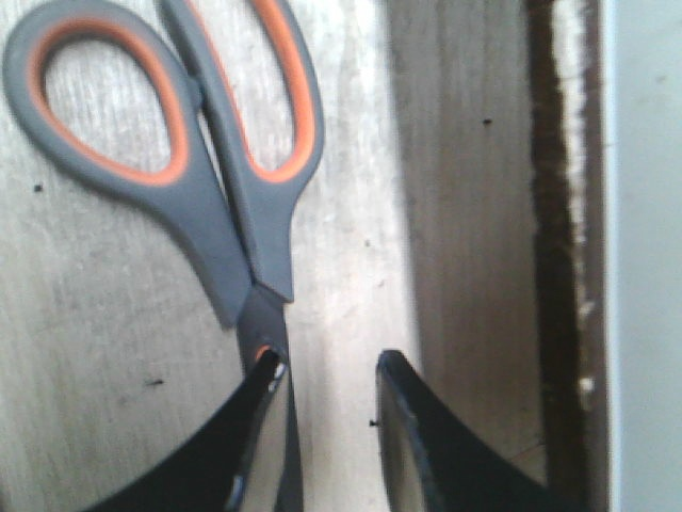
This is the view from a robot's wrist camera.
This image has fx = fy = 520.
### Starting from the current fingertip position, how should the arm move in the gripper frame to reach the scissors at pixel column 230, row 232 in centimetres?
Left 3.4 cm / up 1.9 cm / forward 5.1 cm.

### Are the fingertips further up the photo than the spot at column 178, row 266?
No.

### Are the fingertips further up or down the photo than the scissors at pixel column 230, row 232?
Down.

